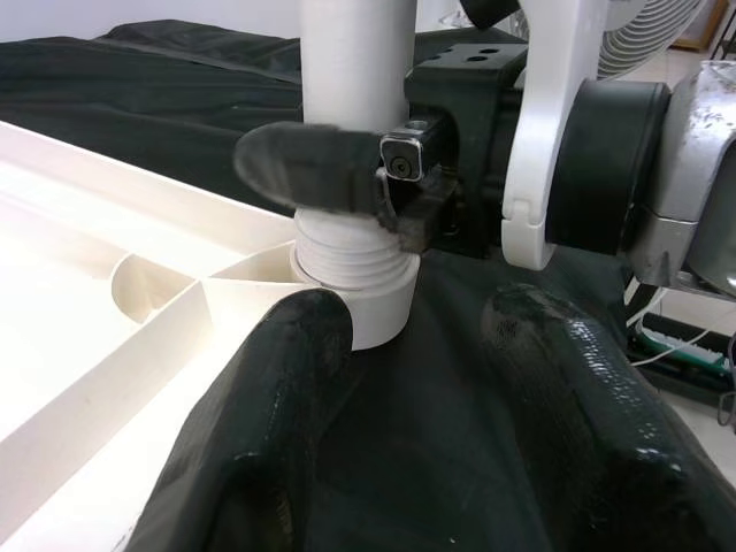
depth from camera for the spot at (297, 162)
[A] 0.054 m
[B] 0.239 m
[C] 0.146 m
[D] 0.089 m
[C]
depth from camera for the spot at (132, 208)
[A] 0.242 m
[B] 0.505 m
[A]
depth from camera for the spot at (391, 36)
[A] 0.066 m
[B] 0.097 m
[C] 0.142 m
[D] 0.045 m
[C]
